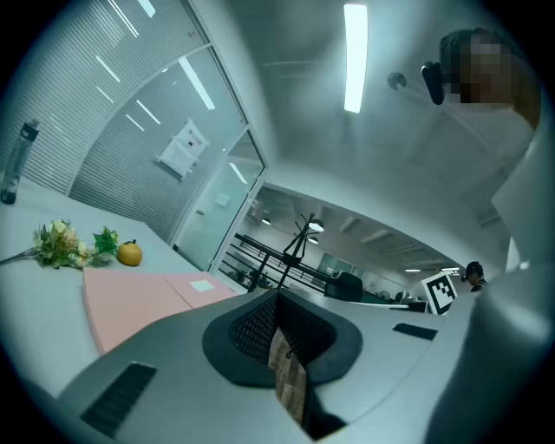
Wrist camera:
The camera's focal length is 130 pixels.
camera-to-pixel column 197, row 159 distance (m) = 1.2
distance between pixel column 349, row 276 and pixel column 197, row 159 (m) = 2.2
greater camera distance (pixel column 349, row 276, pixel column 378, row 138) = pixel column 378, row 138
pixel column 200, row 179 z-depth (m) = 1.4
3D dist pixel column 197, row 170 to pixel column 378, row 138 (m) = 2.9
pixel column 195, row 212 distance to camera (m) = 2.5
